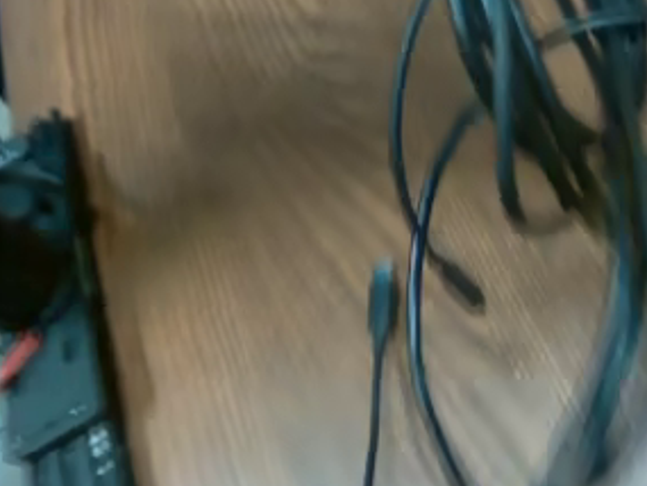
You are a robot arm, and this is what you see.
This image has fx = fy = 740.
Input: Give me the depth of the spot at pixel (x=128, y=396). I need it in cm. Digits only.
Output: 43.0
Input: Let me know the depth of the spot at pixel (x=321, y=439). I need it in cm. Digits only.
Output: 36.7
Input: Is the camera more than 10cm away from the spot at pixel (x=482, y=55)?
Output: Yep.
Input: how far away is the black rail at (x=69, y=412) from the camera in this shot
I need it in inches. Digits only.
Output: 16.0
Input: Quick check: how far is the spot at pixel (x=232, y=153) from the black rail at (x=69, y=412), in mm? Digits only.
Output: 182
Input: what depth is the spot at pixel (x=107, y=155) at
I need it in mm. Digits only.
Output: 524
